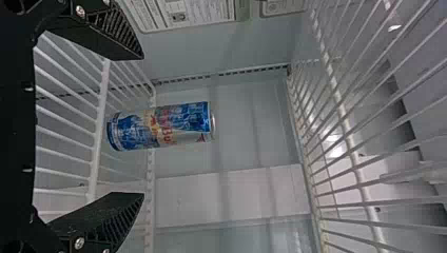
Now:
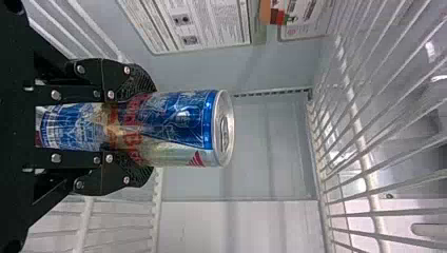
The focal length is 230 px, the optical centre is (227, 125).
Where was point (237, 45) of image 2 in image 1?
[223, 22]
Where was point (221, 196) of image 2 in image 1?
[212, 168]
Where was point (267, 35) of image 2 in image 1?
[250, 10]
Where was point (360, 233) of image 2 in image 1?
[338, 175]
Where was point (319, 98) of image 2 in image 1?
[298, 73]
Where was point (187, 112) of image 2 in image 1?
moved
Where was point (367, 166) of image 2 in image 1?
[342, 114]
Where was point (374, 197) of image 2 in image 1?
[349, 139]
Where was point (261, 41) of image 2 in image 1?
[245, 17]
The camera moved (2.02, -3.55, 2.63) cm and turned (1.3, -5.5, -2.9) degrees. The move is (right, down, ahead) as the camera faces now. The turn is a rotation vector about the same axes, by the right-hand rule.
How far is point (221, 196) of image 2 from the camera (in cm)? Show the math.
Same point in image 1: (212, 168)
Lens distortion: small
Corrected for the turn = (212, 168) rotated by (-1.3, 5.5, 2.9) degrees = (232, 173)
Disparity in y = 173 − 196 = -23 px
Pixels from centre = 173 − 125 = 48 px
Depth = (focal length × move down − pixels from centre × move ahead) ÷ disparity = (230 × (-3.55) − 48 × 2.63) ÷ (-23) = (-816.5 − 126.24) ÷ (-23) = -942.74 ÷ (-23) = 41.0 cm
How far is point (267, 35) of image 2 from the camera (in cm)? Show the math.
Same point in image 1: (250, 10)
Lens distortion: small
Corrected for the turn = (250, 10) rotated by (-1.3, 5.5, 2.9) degrees = (278, 17)
Disparity in y = 17 − 35 = -18 px
Pixels from centre = 17 − 125 = -108 px
Depth = (focal length × move down − pixels from centre × move ahead) ÷ disparity = (230 × (-3.55) − (-108) × 2.63) ÷ (-18) = (-816.5 − (-284.04)) ÷ (-18) = -532.46 ÷ (-18) = 29.6 cm
